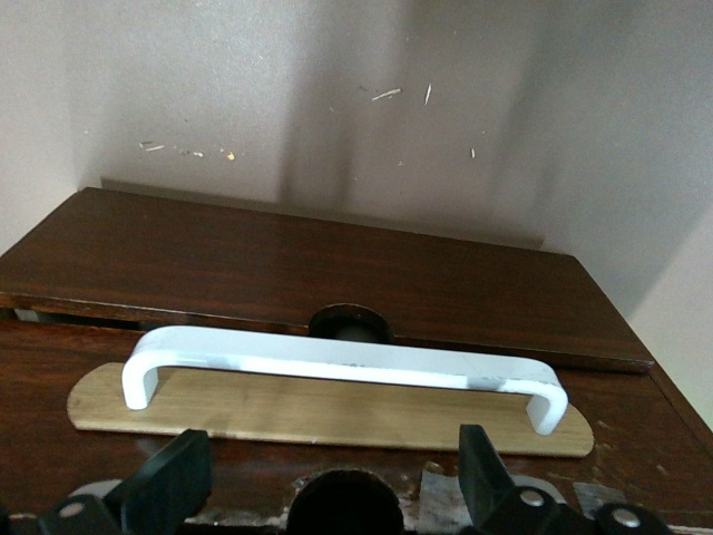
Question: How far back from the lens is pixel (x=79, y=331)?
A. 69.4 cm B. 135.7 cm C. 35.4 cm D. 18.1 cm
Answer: D

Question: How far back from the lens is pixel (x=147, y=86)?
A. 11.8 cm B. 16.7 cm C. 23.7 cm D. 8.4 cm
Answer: C

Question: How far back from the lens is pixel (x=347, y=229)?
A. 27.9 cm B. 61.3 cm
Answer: A

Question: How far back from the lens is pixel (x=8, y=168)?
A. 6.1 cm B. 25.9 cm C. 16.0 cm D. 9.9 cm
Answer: B

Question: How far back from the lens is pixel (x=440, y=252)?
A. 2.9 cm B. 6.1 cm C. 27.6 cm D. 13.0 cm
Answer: C

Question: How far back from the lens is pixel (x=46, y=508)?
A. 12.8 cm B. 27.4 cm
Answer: A

